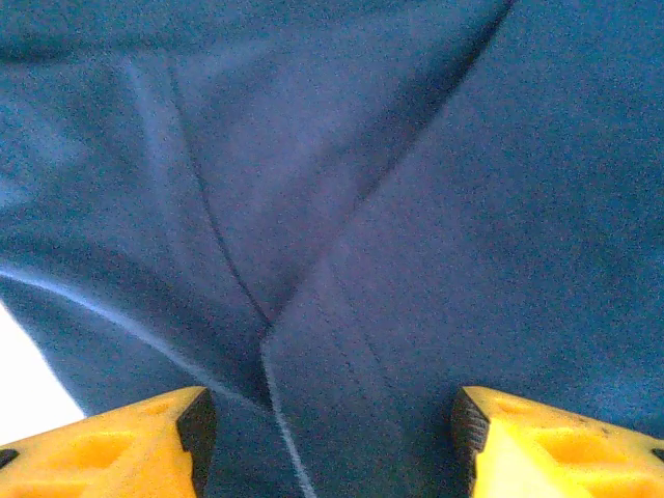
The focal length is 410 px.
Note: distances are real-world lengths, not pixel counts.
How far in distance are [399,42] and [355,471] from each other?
0.356ft

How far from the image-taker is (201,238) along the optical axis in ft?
0.340

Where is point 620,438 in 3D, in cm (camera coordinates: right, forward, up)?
(4.7, 6.6, -3.0)

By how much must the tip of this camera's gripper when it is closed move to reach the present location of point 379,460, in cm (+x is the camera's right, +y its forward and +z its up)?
(1.1, 0.5, -1.5)

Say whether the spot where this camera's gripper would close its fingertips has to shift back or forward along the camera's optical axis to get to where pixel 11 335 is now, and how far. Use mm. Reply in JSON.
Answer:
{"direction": "forward", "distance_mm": 19}

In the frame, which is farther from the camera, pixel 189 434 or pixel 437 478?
pixel 437 478

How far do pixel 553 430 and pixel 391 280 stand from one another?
0.046 meters

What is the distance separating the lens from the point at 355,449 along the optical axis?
0.319 feet

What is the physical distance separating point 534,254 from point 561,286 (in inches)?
0.42

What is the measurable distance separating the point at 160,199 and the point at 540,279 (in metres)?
0.098

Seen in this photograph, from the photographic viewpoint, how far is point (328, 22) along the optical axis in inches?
4.22

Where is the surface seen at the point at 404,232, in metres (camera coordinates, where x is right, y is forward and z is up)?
(0.018, 0.102, 0.005)

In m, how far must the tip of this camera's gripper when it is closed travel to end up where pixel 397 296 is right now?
0.030

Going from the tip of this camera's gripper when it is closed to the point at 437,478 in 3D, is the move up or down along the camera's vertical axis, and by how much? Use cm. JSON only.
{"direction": "down", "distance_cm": 2.1}

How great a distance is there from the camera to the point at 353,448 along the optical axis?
97mm

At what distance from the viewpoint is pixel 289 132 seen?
10.5 centimetres

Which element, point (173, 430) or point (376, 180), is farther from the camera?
point (376, 180)

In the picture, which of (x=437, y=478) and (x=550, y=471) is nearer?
(x=550, y=471)

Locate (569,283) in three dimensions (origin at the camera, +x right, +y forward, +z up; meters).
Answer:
(0.060, 0.103, -0.008)

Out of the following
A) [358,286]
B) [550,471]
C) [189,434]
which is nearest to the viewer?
[550,471]

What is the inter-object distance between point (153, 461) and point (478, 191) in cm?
9.0

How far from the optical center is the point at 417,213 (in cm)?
10.2

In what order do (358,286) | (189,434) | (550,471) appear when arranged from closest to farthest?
(550,471) < (189,434) < (358,286)

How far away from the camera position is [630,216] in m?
0.104

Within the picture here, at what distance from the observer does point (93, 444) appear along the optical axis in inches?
2.78

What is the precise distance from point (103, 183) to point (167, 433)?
0.211 feet

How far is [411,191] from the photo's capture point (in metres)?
0.102
